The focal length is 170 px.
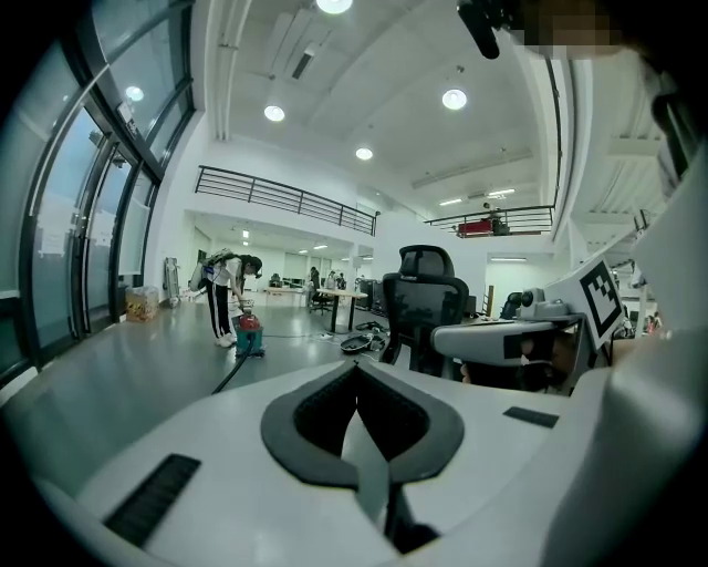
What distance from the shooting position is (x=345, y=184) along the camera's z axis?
19.305 ft

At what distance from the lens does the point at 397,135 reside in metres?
4.36

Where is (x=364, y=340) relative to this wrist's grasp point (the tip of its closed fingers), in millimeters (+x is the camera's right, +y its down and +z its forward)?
(137, 857, 2320)

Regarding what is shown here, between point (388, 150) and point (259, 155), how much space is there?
4.37 meters

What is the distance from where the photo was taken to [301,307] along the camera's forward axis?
505.2 centimetres

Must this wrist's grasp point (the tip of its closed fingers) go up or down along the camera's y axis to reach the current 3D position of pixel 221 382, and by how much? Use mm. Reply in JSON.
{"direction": "down", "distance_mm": 817}

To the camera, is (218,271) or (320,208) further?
(320,208)

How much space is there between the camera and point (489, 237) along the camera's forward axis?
445.0cm

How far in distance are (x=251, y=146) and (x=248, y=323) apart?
545.4 centimetres

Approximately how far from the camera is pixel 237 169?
370.1cm

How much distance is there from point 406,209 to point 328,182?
4.47 m

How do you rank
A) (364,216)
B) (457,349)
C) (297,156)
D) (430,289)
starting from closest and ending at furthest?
(457,349), (430,289), (297,156), (364,216)

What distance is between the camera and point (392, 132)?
425.8 centimetres

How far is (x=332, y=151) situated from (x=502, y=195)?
749.2 centimetres

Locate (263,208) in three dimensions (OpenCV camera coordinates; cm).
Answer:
(-259.1, -203.4, 422.4)

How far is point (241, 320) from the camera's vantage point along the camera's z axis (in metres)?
1.73

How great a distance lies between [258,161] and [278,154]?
0.72 m

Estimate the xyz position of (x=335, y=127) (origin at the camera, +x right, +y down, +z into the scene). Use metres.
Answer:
(-0.603, -4.811, 4.193)

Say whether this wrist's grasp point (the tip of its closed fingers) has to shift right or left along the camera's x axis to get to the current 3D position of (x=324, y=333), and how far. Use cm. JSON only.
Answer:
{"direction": "left", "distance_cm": 54.9}

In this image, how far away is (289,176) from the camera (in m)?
4.63

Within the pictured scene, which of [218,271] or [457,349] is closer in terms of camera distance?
[457,349]

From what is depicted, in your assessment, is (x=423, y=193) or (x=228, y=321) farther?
(x=423, y=193)

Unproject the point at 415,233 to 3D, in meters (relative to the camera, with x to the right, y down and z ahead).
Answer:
(1.921, -1.492, 5.043)

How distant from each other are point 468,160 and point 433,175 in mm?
1638

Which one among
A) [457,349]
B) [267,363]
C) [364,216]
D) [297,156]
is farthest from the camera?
[364,216]

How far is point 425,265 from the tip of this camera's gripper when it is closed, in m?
0.74

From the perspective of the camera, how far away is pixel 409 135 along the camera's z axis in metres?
4.28
